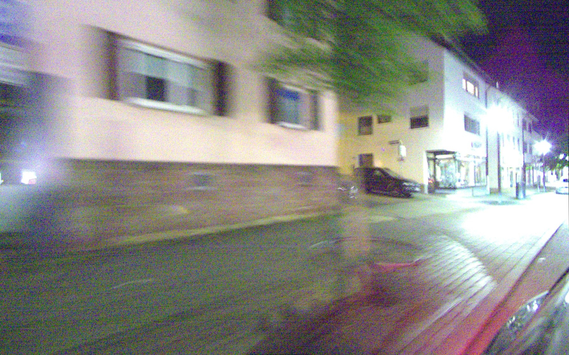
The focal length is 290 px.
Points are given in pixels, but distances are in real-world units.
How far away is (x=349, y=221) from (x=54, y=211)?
6830 millimetres

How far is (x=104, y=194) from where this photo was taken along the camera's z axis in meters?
5.40

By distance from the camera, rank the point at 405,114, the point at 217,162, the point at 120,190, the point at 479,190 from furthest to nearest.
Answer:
the point at 479,190 → the point at 405,114 → the point at 217,162 → the point at 120,190

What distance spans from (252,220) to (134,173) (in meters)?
3.11

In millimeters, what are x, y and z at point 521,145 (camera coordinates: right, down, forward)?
(27583, -3182, 33733)

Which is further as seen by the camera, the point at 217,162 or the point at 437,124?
the point at 437,124

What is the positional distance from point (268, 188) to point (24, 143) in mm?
5068

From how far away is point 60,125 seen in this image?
5007 mm

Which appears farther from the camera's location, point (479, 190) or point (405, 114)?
point (479, 190)

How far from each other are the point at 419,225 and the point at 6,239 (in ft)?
29.5

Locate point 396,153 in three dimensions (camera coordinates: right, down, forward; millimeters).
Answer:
(7914, -1378, 20099)

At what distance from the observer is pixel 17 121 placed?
464 cm

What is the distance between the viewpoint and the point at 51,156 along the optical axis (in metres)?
4.92

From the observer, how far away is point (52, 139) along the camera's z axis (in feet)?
16.1

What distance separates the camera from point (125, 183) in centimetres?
562

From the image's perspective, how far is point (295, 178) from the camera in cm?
878

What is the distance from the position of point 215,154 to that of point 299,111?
3.49m

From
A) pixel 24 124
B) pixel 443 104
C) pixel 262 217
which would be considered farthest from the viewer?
pixel 443 104

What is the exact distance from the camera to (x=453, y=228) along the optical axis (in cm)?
779

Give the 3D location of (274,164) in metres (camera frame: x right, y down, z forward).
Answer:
(-0.18, -0.28, 8.20)

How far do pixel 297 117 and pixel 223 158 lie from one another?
10.3 ft

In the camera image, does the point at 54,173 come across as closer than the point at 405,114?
Yes

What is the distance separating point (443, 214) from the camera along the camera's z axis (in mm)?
10132
